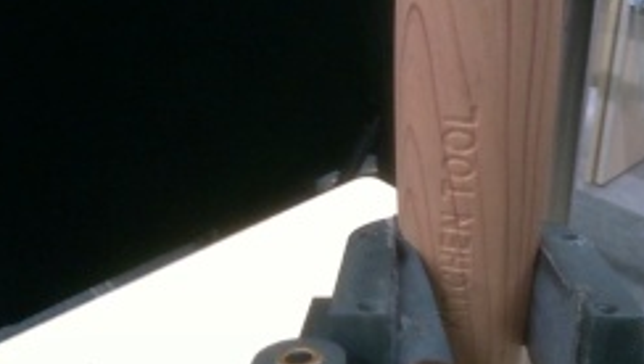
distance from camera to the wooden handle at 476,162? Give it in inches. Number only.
3.2
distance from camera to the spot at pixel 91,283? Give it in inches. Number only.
27.1
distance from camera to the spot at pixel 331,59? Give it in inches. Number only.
31.5
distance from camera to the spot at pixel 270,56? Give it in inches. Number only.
29.1
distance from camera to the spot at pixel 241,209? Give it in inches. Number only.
31.1
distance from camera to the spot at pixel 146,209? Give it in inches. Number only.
27.6
